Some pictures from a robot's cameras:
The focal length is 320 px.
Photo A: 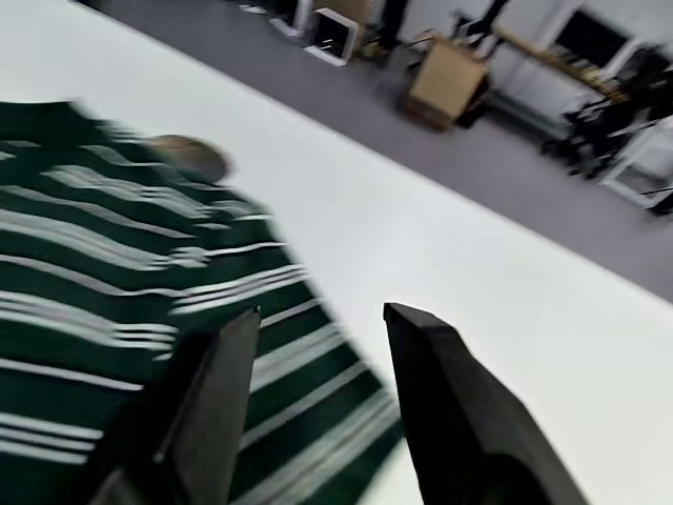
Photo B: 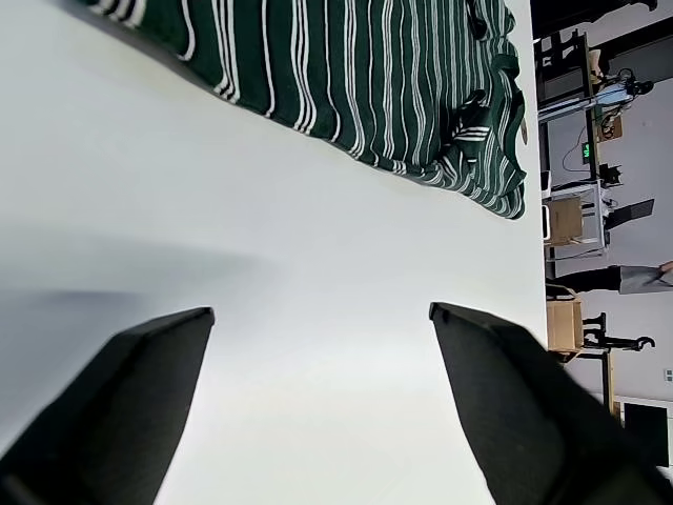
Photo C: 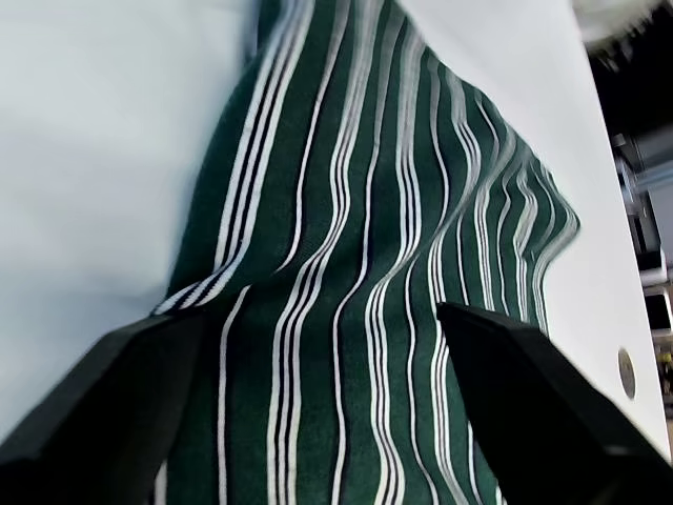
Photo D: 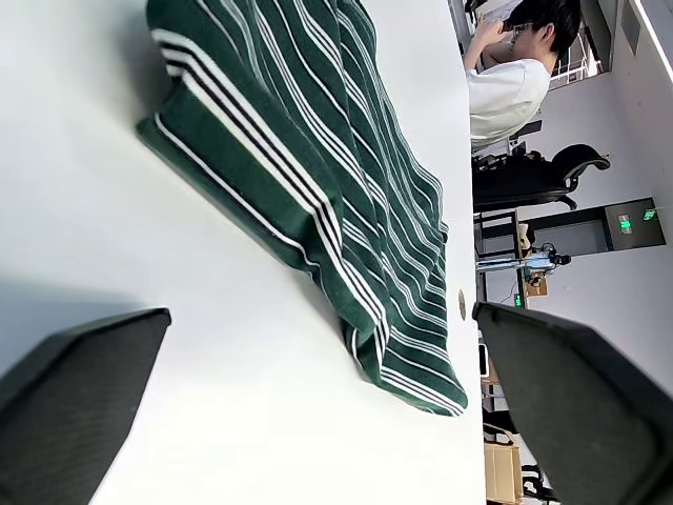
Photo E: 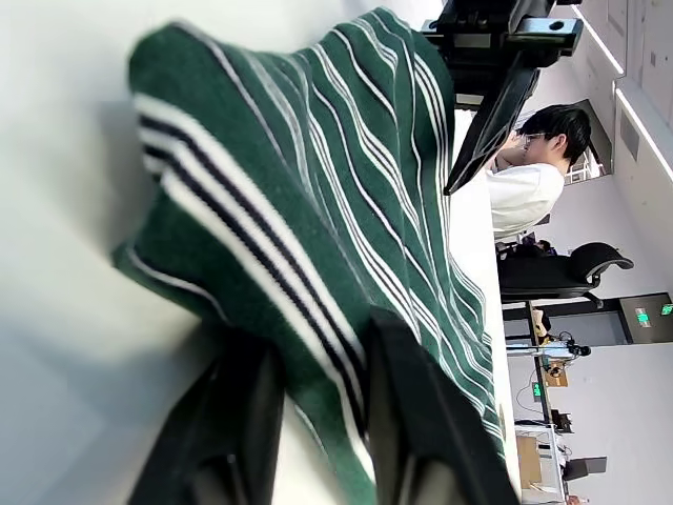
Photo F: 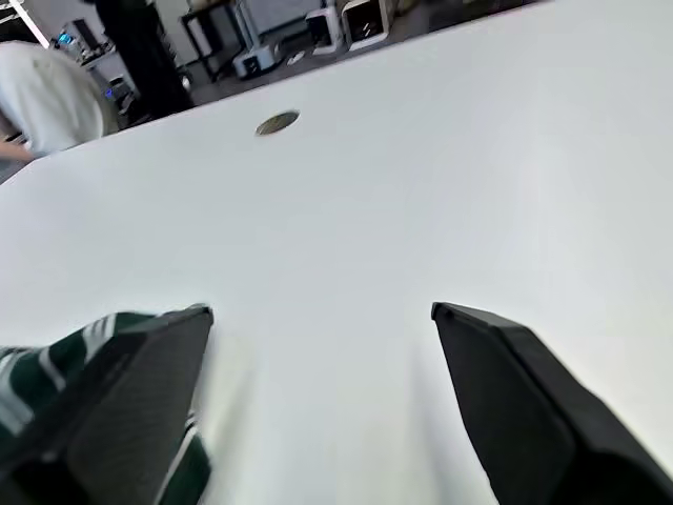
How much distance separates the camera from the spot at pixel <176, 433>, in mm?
77 millimetres.
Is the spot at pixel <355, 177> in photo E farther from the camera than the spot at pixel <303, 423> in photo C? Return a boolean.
True
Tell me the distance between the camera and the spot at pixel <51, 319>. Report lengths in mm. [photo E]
64 millimetres.
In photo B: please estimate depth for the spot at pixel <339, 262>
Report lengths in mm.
180 millimetres.
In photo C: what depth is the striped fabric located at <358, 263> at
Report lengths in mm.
130 millimetres.
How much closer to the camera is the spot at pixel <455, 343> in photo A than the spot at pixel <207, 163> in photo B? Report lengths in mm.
55 millimetres.
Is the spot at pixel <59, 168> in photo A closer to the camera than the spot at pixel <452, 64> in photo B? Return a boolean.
True
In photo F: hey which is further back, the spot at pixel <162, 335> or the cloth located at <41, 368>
The cloth located at <41, 368>.
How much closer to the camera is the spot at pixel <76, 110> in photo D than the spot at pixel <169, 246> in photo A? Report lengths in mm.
87 millimetres.
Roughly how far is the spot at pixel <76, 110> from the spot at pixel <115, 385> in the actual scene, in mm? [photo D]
87 millimetres.
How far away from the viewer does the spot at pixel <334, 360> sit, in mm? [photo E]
80 millimetres.
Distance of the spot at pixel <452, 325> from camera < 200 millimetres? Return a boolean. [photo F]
True
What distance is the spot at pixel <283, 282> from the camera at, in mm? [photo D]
160 millimetres.
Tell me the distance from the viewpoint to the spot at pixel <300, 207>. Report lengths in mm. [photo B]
159 millimetres.
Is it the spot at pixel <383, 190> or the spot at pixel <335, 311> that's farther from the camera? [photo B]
The spot at pixel <383, 190>.
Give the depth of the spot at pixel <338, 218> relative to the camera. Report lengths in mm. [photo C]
126 millimetres.
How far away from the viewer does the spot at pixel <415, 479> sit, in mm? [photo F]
114 millimetres.
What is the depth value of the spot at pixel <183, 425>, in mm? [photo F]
82 millimetres.
